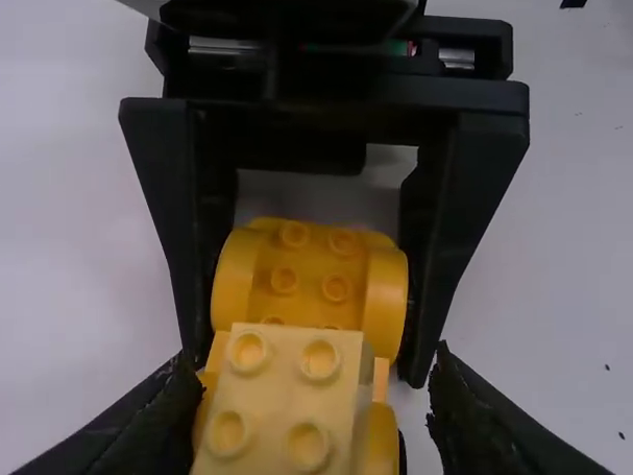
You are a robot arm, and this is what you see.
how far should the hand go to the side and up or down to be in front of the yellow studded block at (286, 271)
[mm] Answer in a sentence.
The sideways and vertical offset from the gripper's axis to the yellow studded block at (286, 271) is 7 mm left and 12 mm up.
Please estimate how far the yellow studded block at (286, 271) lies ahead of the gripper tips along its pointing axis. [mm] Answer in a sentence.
Moving straight along its axis, the tool tip reaches the level of the yellow studded block at (286, 271) after 26 mm.
